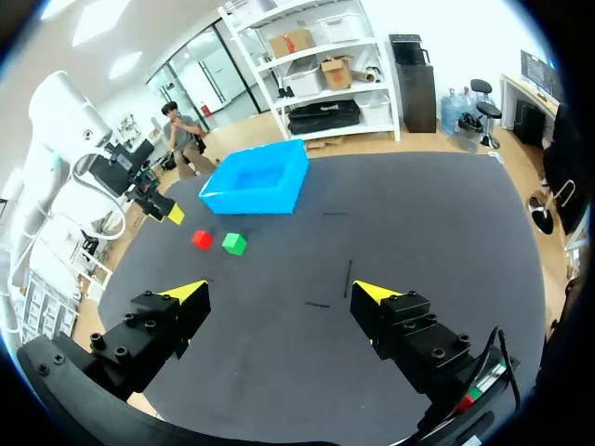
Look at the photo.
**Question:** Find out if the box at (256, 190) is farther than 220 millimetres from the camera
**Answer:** Yes.

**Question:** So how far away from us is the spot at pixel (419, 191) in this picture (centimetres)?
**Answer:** 29.9

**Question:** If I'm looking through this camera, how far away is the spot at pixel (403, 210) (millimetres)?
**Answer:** 292

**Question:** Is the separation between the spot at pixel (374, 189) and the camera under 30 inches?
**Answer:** Yes.

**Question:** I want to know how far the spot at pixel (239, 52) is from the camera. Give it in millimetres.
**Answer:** 2555

